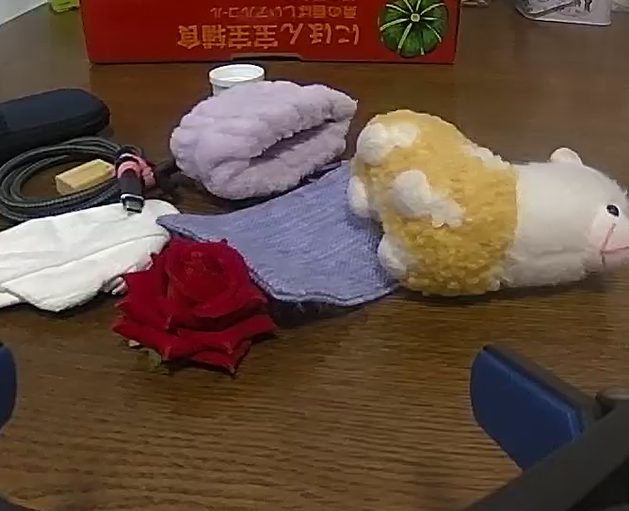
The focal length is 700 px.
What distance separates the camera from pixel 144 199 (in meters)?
0.370

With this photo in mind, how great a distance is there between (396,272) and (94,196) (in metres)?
0.164

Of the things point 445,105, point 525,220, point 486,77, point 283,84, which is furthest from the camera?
point 486,77

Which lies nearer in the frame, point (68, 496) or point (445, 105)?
point (68, 496)

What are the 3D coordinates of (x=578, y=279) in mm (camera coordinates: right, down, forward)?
(115, 12, 291)

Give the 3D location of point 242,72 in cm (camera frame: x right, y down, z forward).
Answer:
(-5.2, -13.4, 50.3)

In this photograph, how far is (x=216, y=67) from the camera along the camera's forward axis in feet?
1.861

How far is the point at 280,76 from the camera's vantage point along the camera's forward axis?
1.791ft

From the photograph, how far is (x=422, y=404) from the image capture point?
0.812ft

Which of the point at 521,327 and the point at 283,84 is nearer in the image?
the point at 521,327

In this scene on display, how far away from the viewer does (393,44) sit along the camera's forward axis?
0.563 metres

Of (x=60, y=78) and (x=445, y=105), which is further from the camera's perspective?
(x=60, y=78)

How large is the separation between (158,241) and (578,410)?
0.797ft

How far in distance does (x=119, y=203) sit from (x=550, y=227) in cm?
20.8

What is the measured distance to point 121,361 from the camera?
26.4 centimetres

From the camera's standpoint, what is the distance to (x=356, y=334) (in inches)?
11.03

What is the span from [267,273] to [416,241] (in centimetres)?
7.2

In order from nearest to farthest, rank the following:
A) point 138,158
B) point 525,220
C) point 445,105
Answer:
point 525,220 < point 138,158 < point 445,105

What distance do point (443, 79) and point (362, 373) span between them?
34.6cm

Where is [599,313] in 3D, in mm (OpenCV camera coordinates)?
(124, 27, 287)

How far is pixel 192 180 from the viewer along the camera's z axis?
39.1 cm

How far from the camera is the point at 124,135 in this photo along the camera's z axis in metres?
0.450

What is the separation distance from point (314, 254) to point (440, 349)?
0.268 ft
